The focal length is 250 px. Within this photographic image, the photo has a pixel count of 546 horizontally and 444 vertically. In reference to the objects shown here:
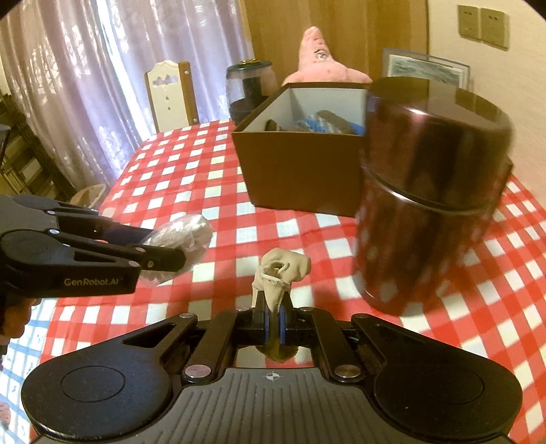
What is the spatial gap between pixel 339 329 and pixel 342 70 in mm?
563

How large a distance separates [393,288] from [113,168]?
1.996 m

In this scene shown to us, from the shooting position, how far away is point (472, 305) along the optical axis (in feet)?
0.682

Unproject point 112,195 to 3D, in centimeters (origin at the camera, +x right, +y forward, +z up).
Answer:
(-34.4, 46.7, 8.7)

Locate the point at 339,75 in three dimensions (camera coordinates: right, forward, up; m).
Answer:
(0.143, 0.455, 0.343)

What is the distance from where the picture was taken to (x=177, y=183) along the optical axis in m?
0.455

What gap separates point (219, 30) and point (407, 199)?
148.0 centimetres

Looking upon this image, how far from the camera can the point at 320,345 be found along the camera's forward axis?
0.069 m

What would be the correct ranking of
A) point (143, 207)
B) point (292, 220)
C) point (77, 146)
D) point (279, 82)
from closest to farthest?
1. point (292, 220)
2. point (143, 207)
3. point (279, 82)
4. point (77, 146)

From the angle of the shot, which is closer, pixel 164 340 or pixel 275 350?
pixel 164 340

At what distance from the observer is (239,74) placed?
0.471m

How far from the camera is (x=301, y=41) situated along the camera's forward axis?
505 millimetres

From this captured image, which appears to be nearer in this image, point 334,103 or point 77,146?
point 334,103

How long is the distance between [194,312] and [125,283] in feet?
0.494

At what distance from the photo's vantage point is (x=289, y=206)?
13.87 inches

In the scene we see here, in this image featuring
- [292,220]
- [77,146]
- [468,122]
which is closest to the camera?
[468,122]

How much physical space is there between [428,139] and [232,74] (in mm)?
505

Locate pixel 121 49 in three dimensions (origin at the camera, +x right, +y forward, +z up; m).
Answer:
(-0.902, 1.022, 1.120)

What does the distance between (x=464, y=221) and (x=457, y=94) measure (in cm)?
9.0

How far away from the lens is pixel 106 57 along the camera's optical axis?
1.000 meters

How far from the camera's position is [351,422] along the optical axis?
0.039 m

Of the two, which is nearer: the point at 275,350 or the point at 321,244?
the point at 275,350

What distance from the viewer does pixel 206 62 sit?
3.938 feet
